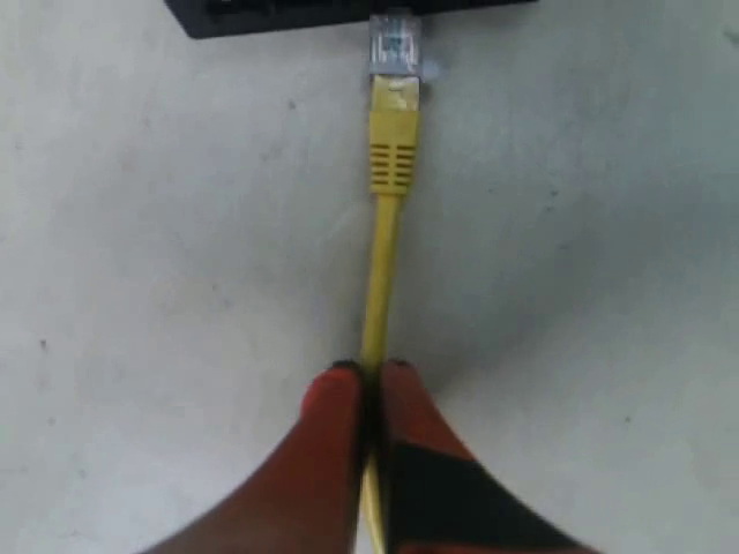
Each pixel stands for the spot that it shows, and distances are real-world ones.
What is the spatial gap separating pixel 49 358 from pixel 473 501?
0.324 feet

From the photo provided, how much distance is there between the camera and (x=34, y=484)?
123 millimetres

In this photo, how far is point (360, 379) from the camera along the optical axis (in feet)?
0.349

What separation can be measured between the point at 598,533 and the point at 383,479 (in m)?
0.065

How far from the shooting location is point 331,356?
12.7 centimetres

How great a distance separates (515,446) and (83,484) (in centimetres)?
9.4

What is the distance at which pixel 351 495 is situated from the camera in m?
0.074

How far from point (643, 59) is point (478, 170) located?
0.045 meters

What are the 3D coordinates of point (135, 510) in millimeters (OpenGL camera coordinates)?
(-50, -56, -124)

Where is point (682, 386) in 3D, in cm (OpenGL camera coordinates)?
(7.1, -3.0, -12.9)

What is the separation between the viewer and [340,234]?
0.128 meters

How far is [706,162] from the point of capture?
0.130m

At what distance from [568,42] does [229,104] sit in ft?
0.256

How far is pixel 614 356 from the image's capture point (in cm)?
12.9

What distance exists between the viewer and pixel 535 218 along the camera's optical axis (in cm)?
12.9

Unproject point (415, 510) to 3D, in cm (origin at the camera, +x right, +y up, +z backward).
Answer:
(0.6, -3.0, -6.7)

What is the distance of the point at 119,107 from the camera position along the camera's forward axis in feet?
0.417
